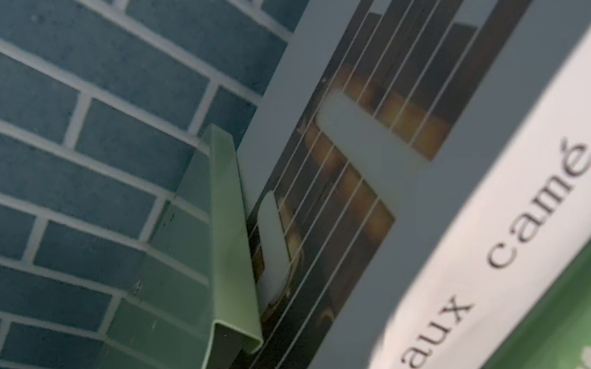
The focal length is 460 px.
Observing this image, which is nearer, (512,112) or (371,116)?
(512,112)

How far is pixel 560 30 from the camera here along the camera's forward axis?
0.238ft

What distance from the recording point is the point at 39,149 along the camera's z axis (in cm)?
30.3

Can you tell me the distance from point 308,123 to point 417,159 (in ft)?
0.249

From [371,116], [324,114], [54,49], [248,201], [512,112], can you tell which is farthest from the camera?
[54,49]

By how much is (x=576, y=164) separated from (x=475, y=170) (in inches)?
0.63

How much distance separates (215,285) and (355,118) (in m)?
0.057

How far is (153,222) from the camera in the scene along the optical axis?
13.47 inches

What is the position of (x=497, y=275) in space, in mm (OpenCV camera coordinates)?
(36, 15, 79)

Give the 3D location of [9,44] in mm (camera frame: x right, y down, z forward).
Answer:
(-155, -68, 280)

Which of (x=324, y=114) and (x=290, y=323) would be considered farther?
(x=324, y=114)

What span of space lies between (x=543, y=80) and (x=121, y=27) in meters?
0.270

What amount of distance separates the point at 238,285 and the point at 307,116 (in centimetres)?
7.3

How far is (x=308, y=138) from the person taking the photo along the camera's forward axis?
0.159m

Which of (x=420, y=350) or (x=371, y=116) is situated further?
(x=371, y=116)

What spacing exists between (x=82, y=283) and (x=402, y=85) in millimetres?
305

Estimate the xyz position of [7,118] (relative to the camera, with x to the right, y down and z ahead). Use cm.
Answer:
(-16.6, -3.3, 29.2)

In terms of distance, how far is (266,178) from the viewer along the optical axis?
0.598ft

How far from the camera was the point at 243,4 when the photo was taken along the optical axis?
30.9 cm

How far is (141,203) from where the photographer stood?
33.5 centimetres

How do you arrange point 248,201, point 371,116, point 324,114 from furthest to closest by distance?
point 248,201, point 324,114, point 371,116

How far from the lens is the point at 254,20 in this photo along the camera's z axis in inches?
12.35

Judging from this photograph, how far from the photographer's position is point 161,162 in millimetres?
329
